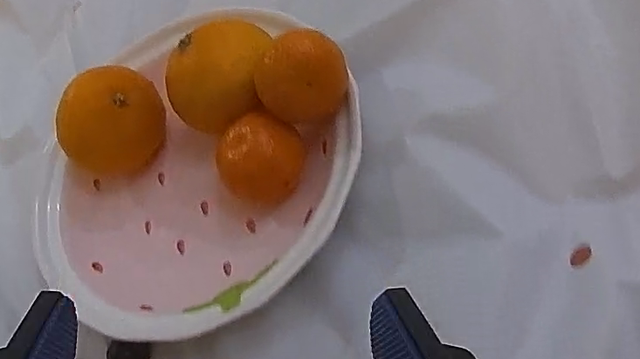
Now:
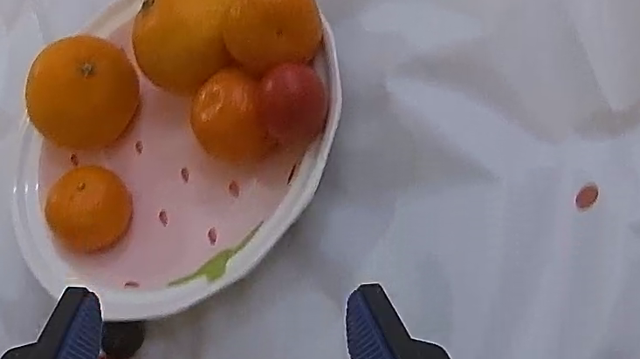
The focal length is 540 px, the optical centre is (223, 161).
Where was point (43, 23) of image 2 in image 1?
[74, 48]
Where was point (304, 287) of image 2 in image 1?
[314, 323]
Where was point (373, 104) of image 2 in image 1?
[390, 157]
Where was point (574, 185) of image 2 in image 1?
[570, 244]
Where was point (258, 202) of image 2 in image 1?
[274, 240]
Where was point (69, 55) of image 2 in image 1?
[102, 84]
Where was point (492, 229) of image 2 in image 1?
[492, 280]
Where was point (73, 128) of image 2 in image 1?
[100, 154]
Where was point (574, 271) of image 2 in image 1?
[564, 323]
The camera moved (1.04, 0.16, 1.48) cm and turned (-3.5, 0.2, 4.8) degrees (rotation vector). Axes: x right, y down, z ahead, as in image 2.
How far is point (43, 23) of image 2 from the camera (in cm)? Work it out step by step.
Match in image 1: (74, 48)
Lens distortion: too large to triangulate
Depth by eye ≈ 36.3 cm
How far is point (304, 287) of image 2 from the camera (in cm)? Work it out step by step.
Match in image 1: (314, 323)
Lens distortion: too large to triangulate
Depth by eye ≈ 21.4 cm
